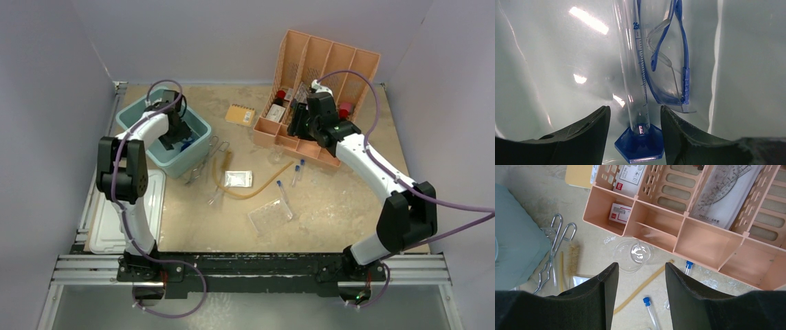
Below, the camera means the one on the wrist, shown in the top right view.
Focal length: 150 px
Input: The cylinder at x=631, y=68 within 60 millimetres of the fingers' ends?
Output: yep
